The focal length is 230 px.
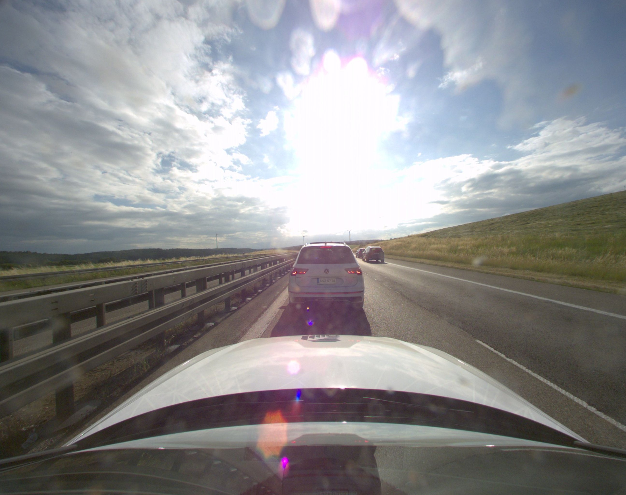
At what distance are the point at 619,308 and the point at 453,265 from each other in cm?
1428

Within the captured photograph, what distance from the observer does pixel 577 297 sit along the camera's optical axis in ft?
22.2

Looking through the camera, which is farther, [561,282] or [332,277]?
[561,282]

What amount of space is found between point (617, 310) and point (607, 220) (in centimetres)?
3681

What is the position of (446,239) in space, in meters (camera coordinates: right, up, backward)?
(26.30, 1.29, -47.65)

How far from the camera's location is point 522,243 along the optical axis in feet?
79.4

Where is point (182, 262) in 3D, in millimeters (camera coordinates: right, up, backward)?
(-15525, -1870, -26911)

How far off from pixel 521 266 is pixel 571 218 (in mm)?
36751

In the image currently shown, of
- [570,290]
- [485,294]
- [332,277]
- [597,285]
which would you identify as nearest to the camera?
[332,277]

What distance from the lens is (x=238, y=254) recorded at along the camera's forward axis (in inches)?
1908

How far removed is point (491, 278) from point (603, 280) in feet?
13.3

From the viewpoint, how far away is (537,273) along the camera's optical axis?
12.5 metres

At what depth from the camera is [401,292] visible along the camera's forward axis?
765 cm

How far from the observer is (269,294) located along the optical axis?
7908 mm

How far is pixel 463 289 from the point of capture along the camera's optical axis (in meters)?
8.22

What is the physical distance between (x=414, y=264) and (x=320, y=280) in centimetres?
1794

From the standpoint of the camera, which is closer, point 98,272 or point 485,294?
point 485,294

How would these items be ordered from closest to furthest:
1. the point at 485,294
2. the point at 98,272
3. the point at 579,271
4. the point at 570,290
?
the point at 485,294, the point at 570,290, the point at 579,271, the point at 98,272

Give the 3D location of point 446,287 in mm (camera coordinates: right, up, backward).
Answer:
(4695, -1498, -8532)

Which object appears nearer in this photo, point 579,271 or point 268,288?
point 268,288

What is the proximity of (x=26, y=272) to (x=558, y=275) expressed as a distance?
28.4 m

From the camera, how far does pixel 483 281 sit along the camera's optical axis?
32.7 feet

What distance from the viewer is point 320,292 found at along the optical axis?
5.09m
